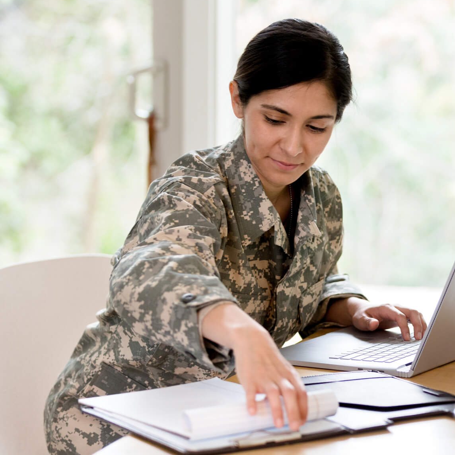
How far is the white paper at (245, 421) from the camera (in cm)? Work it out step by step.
Edges: (188, 425), (338, 403)
True span ~ 21.1 cm
Span in pixels = sqrt((338 - 188)**2 + (425 - 403)**2) = 152 px
Focal length ~ 2070 px
Depth = focal length * true span / span in pixels = 2070 * 21.1 / 152 = 287.3 cm
